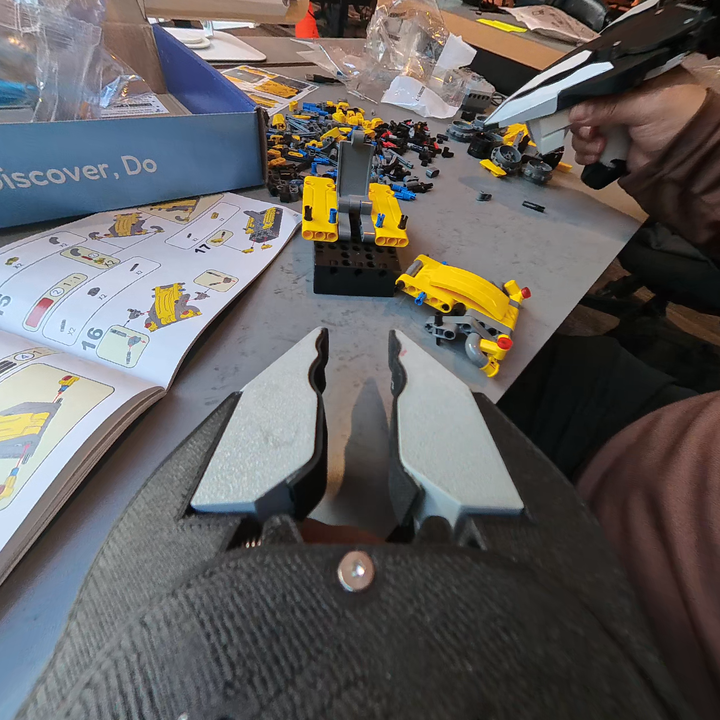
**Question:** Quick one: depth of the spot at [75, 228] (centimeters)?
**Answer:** It's 19.7 cm away.

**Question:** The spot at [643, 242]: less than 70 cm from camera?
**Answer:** no

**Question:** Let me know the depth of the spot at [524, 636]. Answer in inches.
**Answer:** I'd estimate 1.7 in.

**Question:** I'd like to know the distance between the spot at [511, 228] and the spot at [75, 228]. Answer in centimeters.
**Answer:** Somewhere around 35.6 cm.

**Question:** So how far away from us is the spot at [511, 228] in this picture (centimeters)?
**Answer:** It's 30.3 cm away.

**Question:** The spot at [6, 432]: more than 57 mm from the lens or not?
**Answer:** yes

